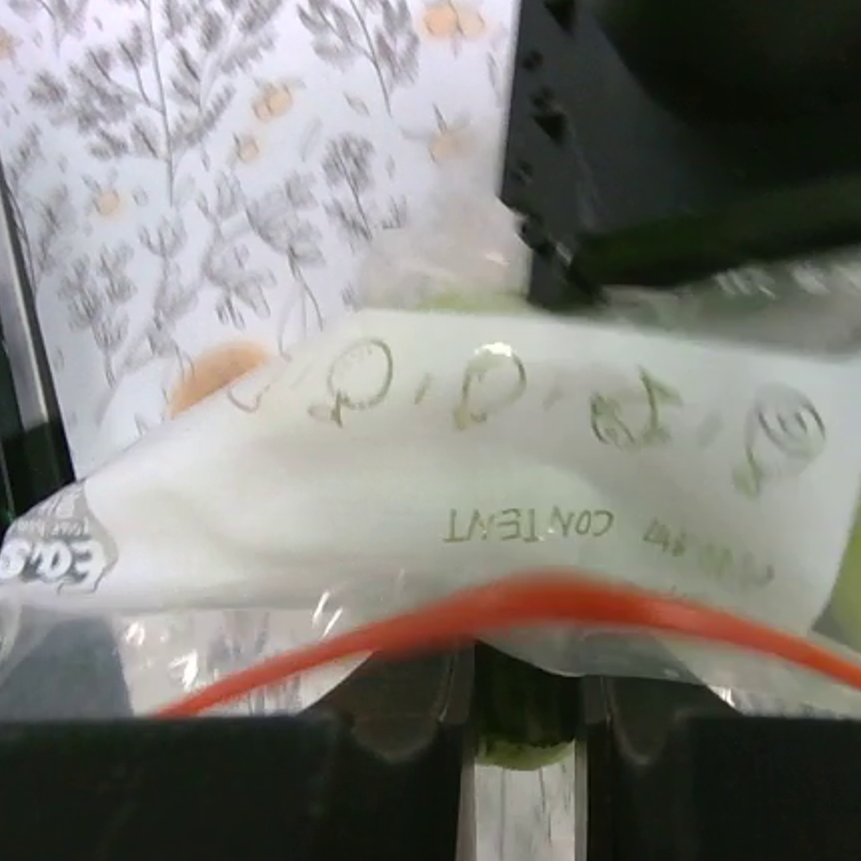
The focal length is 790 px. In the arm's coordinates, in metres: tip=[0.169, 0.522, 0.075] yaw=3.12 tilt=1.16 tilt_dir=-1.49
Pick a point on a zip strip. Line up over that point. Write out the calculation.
Zip strip: at (561, 605)
Where the gripper would land: (536, 578)
Offset right in the picture ≈ 0.013 m
Offset up in the picture ≈ -0.010 m
Picture right, in the arm's axes = (cos(yaw), sin(yaw)) = (cos(3.12), sin(3.12)) = (-1.000, 0.022)
Picture up, in the arm's axes = (-sin(yaw), cos(yaw)) = (-0.022, -1.000)
Move = offset right × picture right + offset up × picture up = 0.013 × (-1.000, 0.022) + (-0.010) × (-0.022, -1.000) = (-0.013, 0.010) m
Target = tip + move = (0.169, 0.522) + (-0.013, 0.010) = (0.156, 0.532) m
Distance to move = √((-0.013)² + 0.010²) = 0.016 m
Lined up before the move (within 0.02 m)? 0.016 < 0.02, so yes
